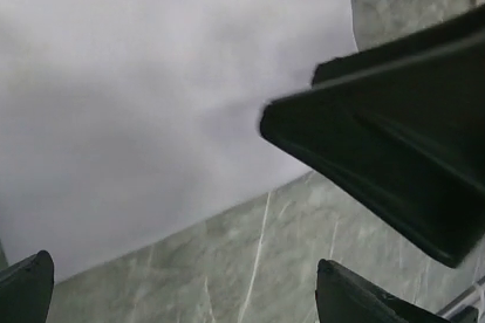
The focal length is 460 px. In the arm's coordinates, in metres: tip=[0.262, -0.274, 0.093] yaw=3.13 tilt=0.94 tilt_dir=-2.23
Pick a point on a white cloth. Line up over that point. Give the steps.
White cloth: pixel (110, 63)
Where the gripper would land: (79, 226)
Gap right in the image ≈ 0.016 m
Gap up in the image ≈ 0.073 m
Image right, in the arm's axes = (cos(yaw), sin(yaw)) = (cos(3.13), sin(3.13)) = (-1.000, 0.012)
Image up, in the arm's axes = (-sin(yaw), cos(yaw)) = (-0.012, -1.000)
Move = gap right × image right + gap up × image up = 0.016 × (-1.000, 0.012) + 0.073 × (-0.012, -1.000) = (-0.017, -0.073) m
New position = tip + move = (0.262, -0.274) + (-0.017, -0.073) = (0.245, -0.347) m
Distance to move = √((-0.017)² + (-0.073)²) = 0.075 m
Already lined up (within 0.02 m)? 0.075 ≥ 0.02, so no
